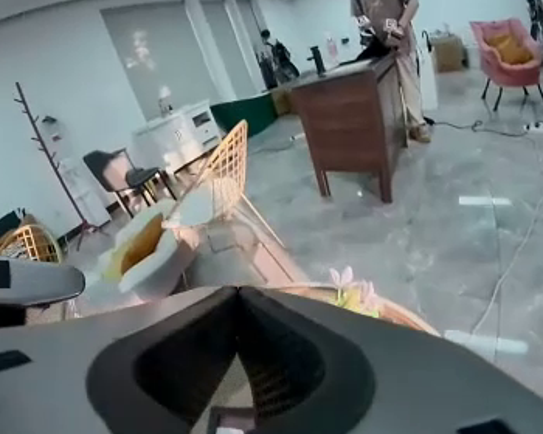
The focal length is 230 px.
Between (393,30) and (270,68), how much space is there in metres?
3.89

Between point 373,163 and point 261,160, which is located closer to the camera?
point 373,163

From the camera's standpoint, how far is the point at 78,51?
186.0 cm

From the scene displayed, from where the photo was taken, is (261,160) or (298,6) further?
(298,6)

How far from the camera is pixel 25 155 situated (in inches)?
68.17

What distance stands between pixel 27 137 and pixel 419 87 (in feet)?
13.11

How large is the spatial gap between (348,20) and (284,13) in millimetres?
1532

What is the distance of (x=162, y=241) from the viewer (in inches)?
45.77

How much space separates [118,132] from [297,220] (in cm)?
259.8

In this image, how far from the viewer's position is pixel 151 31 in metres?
2.56

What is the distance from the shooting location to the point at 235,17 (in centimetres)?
355.2

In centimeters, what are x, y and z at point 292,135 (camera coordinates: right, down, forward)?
(29.2, -105.7, 297.8)

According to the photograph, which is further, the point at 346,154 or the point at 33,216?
the point at 33,216

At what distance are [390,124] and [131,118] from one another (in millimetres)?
3012

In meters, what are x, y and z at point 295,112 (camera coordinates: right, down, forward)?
(0.473, -1.874, 4.011)

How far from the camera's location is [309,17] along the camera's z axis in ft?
14.22

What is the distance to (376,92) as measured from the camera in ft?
3.30

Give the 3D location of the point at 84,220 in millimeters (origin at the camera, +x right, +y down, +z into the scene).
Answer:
(-1917, 107, 2013)

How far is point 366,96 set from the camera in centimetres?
104.0

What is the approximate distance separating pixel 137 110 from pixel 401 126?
3090 mm

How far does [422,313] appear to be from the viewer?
815mm

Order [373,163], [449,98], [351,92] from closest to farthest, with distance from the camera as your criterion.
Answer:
[351,92]
[373,163]
[449,98]

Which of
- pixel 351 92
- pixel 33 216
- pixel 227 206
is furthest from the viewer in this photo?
pixel 33 216
